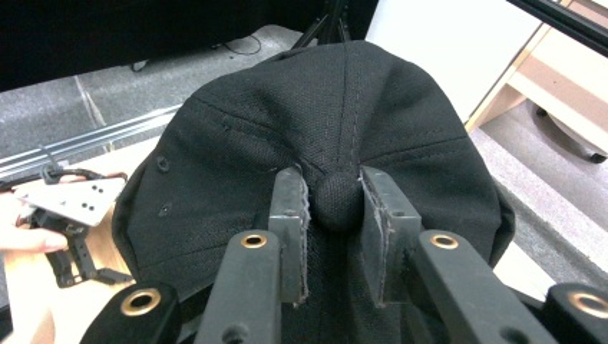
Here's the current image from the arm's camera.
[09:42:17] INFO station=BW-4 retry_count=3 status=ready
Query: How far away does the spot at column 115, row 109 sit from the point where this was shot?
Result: 135.3 centimeters
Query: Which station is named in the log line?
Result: BW-4
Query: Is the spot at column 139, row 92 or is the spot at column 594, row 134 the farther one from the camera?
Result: The spot at column 139, row 92
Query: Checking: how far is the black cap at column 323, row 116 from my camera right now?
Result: 10.6 centimeters
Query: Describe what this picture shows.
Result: A two-fingered gripper pinches a black fabric cap above a light wooden surface, with a hand near a small mechanical device at the left and a grey floor behind.
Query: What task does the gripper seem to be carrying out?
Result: Picking up or holding a cap
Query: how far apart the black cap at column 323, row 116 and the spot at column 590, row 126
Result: 147.1 centimeters
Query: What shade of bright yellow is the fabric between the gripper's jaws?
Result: It isn't yellow; it's black.
